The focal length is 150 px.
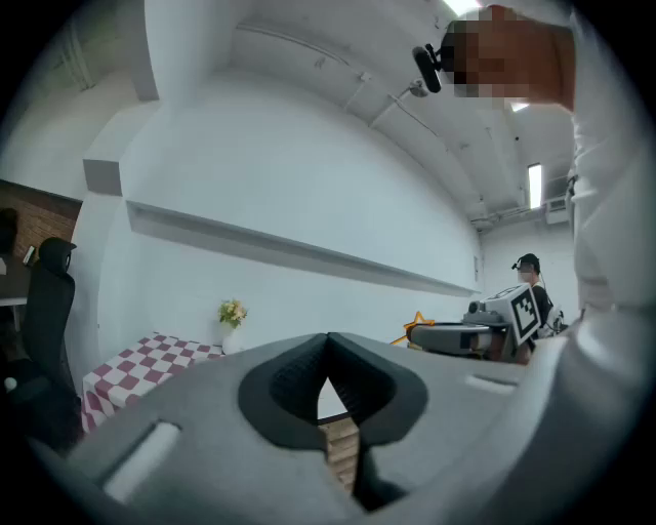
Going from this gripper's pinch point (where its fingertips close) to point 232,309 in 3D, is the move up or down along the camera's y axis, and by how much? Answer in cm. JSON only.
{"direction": "down", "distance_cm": 20.6}

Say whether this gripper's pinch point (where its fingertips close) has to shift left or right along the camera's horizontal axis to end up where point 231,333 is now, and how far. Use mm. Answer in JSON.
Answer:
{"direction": "left", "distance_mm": 550}

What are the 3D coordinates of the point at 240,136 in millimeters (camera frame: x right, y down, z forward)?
(-596, -843, 799)

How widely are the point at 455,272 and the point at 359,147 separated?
7.435ft

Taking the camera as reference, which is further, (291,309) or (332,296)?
(332,296)

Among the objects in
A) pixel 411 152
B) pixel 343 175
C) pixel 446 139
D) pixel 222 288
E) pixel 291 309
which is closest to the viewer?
pixel 222 288

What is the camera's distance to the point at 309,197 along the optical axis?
99.4 centimetres

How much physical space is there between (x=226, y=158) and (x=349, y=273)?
1206mm

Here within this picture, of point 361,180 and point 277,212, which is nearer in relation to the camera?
point 277,212

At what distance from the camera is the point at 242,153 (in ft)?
2.638

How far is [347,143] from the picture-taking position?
4.088 feet

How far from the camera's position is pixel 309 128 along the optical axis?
1.063 metres

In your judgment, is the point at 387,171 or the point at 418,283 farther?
the point at 418,283

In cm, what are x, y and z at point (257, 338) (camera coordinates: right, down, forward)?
(-45.7, 50.7, 89.2)

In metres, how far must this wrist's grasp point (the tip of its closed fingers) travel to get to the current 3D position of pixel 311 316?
1.037

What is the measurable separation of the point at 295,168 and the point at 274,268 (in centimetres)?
70.3

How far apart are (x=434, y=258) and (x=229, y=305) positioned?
2.096m

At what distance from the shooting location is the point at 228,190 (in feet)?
2.477

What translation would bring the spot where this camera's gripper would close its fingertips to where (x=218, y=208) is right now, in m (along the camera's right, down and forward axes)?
(-0.610, -0.342, 0.617)

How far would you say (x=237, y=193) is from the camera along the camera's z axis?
780 millimetres

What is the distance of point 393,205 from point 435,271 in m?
0.989

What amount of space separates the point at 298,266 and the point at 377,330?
96.1cm

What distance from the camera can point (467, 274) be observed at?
2394mm

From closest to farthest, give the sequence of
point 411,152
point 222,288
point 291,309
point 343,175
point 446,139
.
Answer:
point 222,288 < point 291,309 < point 343,175 < point 446,139 < point 411,152

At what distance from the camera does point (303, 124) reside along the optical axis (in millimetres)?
1046

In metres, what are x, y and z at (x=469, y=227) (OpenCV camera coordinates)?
(3.349, -0.799, 2.862)

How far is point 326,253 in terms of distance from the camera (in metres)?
1.181
